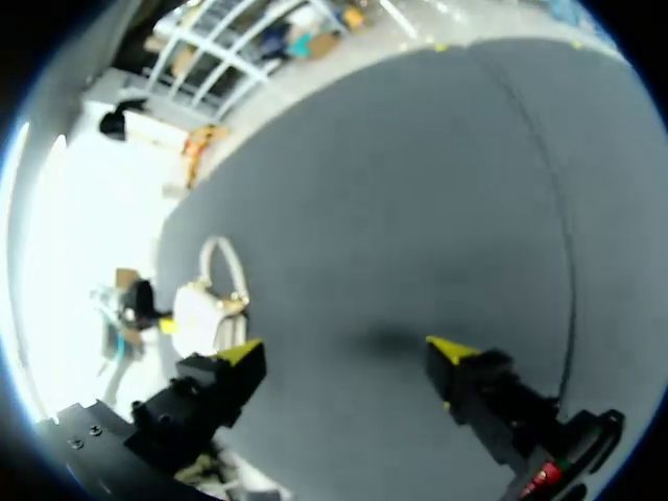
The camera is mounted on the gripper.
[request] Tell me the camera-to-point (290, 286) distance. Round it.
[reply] Around 25cm.
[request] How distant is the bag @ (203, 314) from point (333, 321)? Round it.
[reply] Best guess: 21cm.
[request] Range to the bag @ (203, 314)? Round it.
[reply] About 27cm from the camera.
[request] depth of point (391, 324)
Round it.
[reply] About 18cm.
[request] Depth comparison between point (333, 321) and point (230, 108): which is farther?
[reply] Point (230, 108), it's more distant.
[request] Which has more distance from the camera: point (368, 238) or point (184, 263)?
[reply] Point (184, 263) is further.
